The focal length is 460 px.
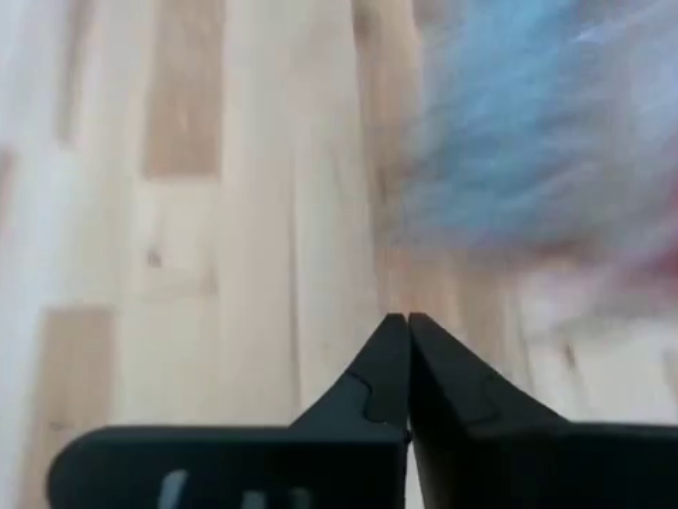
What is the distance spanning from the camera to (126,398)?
0.220 metres

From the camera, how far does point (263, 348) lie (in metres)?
0.228

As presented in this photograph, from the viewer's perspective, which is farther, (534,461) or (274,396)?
(274,396)

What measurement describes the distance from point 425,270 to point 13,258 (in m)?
0.212

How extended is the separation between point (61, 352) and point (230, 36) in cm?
20.4

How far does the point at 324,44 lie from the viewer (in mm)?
287

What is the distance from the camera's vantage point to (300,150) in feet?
0.864

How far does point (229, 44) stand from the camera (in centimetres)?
28.6

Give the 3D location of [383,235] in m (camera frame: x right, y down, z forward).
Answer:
(0.024, -0.010, 0.247)

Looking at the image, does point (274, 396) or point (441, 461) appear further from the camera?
point (274, 396)

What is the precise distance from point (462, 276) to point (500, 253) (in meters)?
0.025

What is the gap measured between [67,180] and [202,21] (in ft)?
0.417

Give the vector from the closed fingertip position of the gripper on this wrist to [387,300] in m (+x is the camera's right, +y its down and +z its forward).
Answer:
(0.009, 0.004, 0.128)

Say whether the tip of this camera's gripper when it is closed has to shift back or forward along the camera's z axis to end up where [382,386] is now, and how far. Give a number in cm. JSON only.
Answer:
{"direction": "back", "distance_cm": 3.8}

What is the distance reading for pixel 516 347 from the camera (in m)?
0.229

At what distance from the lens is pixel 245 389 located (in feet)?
0.727

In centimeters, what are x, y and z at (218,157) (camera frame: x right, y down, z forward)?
(-6.7, -5.4, 26.1)

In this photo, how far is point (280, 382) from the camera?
223mm

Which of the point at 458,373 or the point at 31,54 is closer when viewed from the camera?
the point at 458,373

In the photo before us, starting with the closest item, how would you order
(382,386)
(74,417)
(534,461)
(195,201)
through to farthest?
1. (534,461)
2. (382,386)
3. (74,417)
4. (195,201)

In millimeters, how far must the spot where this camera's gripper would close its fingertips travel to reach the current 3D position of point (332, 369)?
124

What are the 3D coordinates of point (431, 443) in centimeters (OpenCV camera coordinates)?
(1.6, 3.2, 7.8)

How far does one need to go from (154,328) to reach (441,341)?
0.593 feet

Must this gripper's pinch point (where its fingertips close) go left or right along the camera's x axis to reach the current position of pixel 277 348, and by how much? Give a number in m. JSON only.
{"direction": "left", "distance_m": 0.046}

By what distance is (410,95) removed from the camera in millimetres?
276

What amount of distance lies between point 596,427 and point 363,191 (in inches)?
8.88

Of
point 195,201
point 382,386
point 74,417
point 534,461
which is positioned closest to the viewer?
point 534,461
